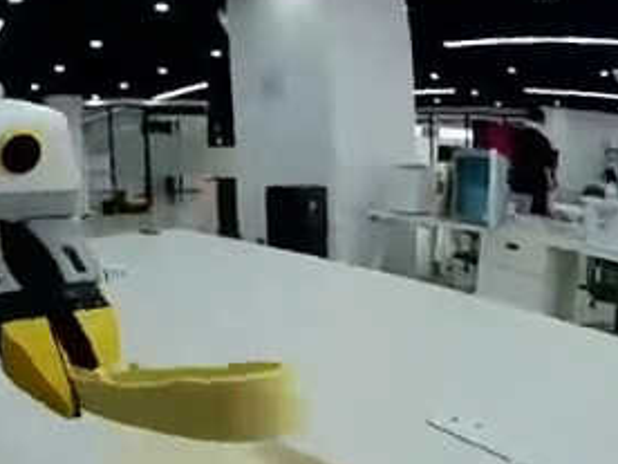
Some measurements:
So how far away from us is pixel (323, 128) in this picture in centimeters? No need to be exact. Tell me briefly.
The camera is 318cm from pixel (323, 128).

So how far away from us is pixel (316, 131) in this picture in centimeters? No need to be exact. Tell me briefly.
The camera is 322cm from pixel (316, 131).

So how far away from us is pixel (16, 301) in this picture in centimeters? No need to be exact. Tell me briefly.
The camera is 18cm from pixel (16, 301).

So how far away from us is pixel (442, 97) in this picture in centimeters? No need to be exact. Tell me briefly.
The camera is 674cm from pixel (442, 97).

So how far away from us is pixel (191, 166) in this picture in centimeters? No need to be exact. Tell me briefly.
The camera is 568cm from pixel (191, 166).

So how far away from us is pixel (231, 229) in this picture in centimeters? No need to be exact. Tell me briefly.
The camera is 400cm from pixel (231, 229).

